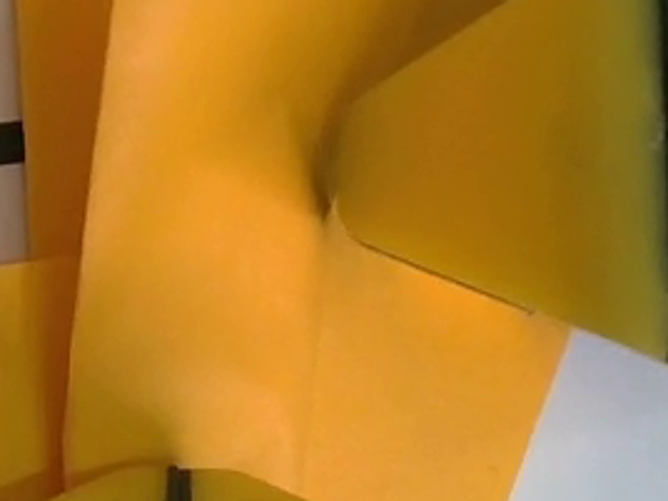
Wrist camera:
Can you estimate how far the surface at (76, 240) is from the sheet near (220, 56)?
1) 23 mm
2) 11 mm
1
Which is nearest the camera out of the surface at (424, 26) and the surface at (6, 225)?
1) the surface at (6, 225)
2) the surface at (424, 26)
1
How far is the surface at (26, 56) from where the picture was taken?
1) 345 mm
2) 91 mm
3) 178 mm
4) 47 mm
2
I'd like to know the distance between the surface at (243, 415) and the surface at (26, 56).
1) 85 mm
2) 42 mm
2
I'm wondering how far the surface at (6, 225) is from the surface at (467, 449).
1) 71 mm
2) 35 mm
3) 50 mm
1
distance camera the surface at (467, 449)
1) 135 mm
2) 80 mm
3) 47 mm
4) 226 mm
1
